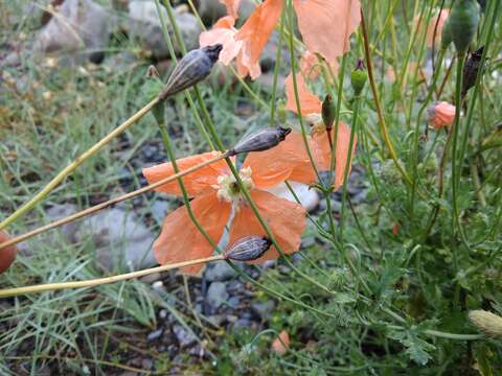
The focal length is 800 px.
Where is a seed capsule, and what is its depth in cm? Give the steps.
Position in the image: (191, 70)
Edges: (159, 97), (220, 44)
Size in the image = sqrt((220 - 159)^2 + (97 - 44)^2) = 81 px
Real size ≈ 1.9 cm
Depth = focal length * real size / size in the image = 800 * 1.9 / 81 = 18.8 cm
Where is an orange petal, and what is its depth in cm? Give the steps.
Position in the image: (189, 180)
Edges: (146, 179), (227, 170)
Size in the image = sqrt((227 - 146)^2 + (179 - 170)^2) = 81 px
Real size ≈ 2.4 cm
Depth = focal length * real size / size in the image = 800 * 2.4 / 81 = 23.7 cm
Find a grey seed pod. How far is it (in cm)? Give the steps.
Position in the image: (260, 140)
Edges: (229, 151), (290, 131)
Size in the image = sqrt((290 - 229)^2 + (151 - 131)^2) = 64 px
Real size ≈ 1.6 cm
Depth = focal length * real size / size in the image = 800 * 1.6 / 64 = 20.0 cm
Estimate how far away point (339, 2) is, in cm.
21.2
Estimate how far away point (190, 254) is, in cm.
23.7
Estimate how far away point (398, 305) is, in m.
0.286
